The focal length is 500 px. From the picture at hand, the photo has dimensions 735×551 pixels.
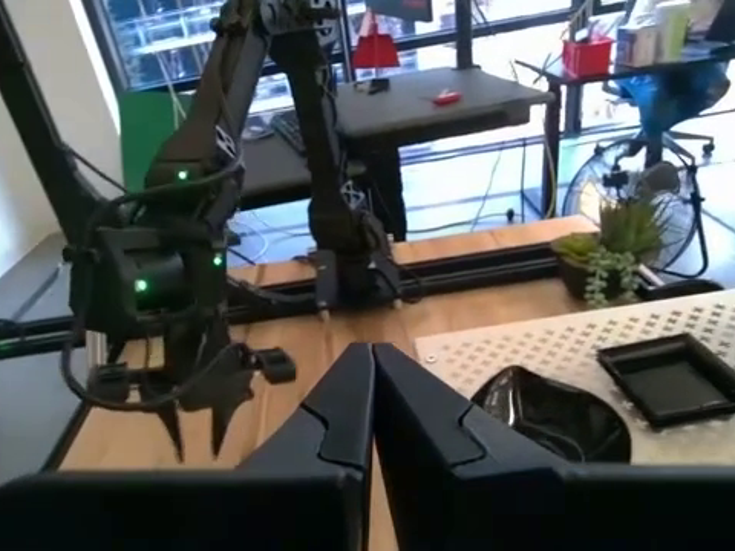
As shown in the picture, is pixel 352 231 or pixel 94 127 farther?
pixel 94 127

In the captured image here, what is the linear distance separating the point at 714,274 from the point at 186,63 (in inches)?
134.98

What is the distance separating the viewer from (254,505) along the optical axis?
0.113ft

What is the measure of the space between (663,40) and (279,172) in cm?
202.3

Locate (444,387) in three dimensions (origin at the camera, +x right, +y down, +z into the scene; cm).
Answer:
(1.2, 1.8, 8.2)

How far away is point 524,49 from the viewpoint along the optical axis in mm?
3291

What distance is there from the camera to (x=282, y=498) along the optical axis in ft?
0.113

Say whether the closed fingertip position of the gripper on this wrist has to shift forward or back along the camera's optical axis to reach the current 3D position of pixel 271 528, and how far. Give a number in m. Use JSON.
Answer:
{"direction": "back", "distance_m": 0.074}

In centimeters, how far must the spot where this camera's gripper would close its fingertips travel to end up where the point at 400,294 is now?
61.5

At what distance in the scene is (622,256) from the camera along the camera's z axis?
637mm

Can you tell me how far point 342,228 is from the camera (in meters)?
0.672

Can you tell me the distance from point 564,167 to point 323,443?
320.4 cm

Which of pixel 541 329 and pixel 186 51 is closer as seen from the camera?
pixel 541 329

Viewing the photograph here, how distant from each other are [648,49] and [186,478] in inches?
109.19

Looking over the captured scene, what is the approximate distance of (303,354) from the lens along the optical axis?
0.656 m

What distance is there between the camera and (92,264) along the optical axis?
347 mm

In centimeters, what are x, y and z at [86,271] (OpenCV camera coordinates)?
(-20.8, -0.3, 35.0)

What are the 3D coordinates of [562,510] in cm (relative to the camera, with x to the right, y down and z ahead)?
(1.4, 1.7, 3.6)

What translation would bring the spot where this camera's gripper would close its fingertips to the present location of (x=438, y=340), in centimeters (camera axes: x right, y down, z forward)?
(5.4, 3.3, 29.2)

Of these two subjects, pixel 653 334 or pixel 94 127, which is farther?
pixel 94 127

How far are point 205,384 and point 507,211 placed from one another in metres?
2.895

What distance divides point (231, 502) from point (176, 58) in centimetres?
396.1

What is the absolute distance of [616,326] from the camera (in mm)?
390

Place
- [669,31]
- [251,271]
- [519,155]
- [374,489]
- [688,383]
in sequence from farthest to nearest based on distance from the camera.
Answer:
1. [519,155]
2. [669,31]
3. [251,271]
4. [374,489]
5. [688,383]

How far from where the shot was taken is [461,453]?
0.061 m

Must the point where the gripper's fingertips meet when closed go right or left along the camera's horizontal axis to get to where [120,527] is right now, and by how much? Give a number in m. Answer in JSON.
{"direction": "left", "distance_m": 0.020}

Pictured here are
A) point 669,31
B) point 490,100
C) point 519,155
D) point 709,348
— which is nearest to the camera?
point 709,348
